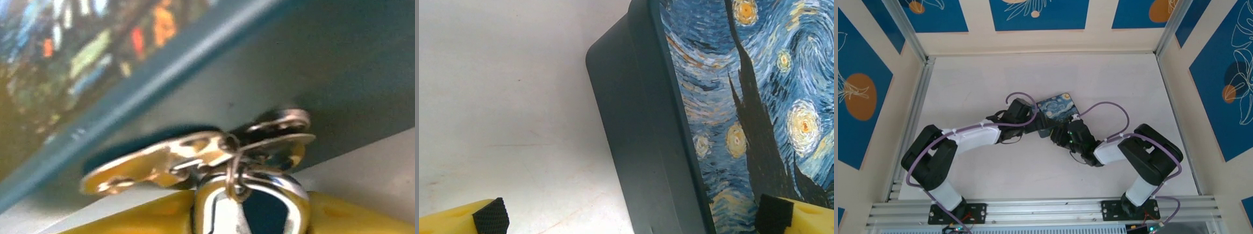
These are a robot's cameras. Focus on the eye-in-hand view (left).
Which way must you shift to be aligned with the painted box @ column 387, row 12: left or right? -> I'd say right.
